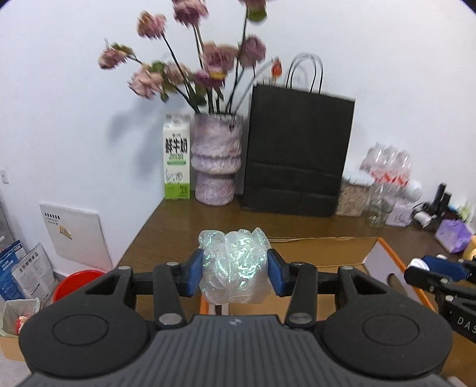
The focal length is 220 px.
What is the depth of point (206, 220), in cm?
53.7
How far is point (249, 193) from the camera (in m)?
0.584
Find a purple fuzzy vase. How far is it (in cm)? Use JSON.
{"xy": [215, 161], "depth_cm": 54.6}
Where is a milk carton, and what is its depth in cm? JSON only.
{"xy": [175, 148], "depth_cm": 56.1}
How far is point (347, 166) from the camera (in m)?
0.650
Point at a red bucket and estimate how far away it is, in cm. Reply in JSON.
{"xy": [80, 278], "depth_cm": 80.7}
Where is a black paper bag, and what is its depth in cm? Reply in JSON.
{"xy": [300, 132], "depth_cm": 52.1}
